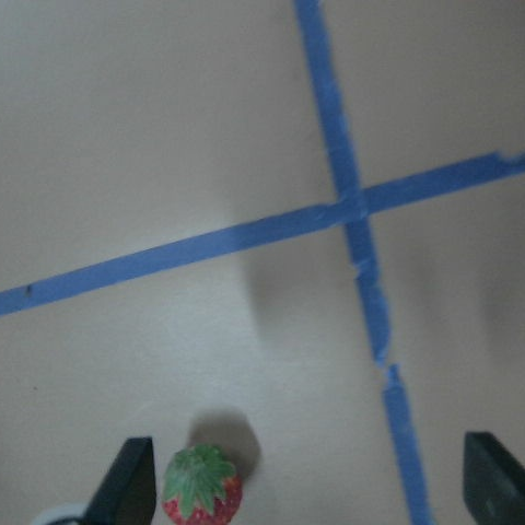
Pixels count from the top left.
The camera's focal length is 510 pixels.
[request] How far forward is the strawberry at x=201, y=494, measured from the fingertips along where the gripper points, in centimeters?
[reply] 3.2 centimeters from the fingertips.
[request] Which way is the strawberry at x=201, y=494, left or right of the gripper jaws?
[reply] Left, I think.
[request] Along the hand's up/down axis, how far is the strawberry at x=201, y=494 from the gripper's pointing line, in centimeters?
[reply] Nudge it 3.5 centimeters down.
